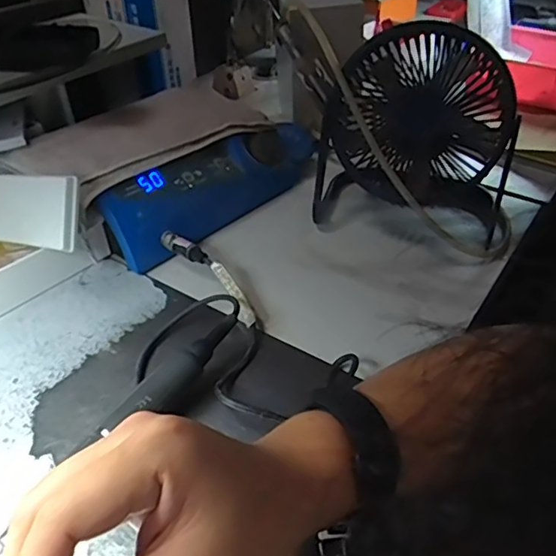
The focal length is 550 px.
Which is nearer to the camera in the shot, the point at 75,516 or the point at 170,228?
the point at 75,516

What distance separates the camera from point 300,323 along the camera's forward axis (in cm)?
50.4

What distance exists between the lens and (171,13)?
2.280ft

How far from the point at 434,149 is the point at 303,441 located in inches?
15.63

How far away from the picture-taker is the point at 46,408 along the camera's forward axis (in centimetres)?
40.2

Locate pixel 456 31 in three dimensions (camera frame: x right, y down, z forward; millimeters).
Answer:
(165, -228, 497)

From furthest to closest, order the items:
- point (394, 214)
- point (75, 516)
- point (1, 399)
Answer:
1. point (394, 214)
2. point (1, 399)
3. point (75, 516)

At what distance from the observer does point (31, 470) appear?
36.3 cm

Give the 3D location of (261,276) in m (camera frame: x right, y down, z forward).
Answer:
(-0.016, -0.002, 0.519)

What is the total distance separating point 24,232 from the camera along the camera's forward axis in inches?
18.73

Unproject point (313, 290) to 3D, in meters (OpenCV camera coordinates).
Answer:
(0.034, 0.012, 0.519)

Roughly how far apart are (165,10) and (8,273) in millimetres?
401

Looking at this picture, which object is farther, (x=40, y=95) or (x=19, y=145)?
(x=40, y=95)

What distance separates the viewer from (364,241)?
1.825 feet

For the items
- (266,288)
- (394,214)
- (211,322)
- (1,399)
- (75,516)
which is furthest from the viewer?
(394,214)

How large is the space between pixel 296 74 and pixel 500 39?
0.488m

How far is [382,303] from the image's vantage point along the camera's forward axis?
1.682 feet

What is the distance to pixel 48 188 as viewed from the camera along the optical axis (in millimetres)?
453

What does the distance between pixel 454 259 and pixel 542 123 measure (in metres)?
0.383

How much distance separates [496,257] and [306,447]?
0.340m

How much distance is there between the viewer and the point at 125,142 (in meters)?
0.535

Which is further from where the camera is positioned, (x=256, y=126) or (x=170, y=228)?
(x=256, y=126)

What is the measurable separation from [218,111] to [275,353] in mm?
298
